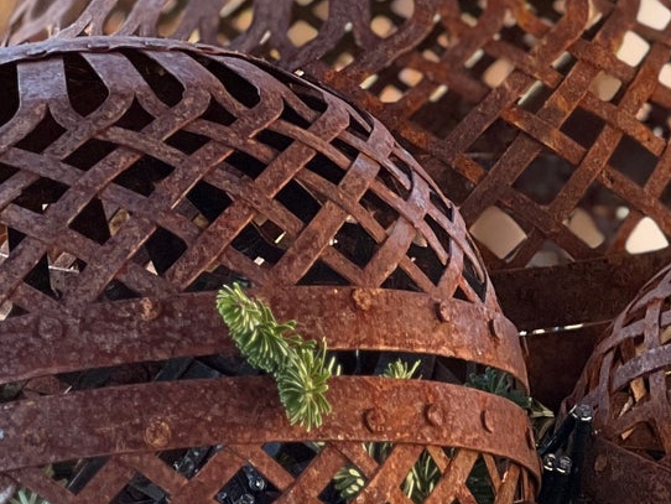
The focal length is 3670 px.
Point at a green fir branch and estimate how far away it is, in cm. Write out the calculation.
Pixel: (280, 353)
Edge pixels: (225, 287), (324, 416)
Apparent size = √((324 - 225)² + (416 - 287)²) = 163 px
Actual size ≈ 4.3 cm
Depth = focal length · actual size / apparent size = 3670 · 4.3 / 163 = 96.8 cm
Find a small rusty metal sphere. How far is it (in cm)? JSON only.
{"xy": [98, 440], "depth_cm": 96.7}
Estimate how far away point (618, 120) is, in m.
1.125
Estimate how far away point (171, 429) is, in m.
0.972
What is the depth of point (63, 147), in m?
1.005
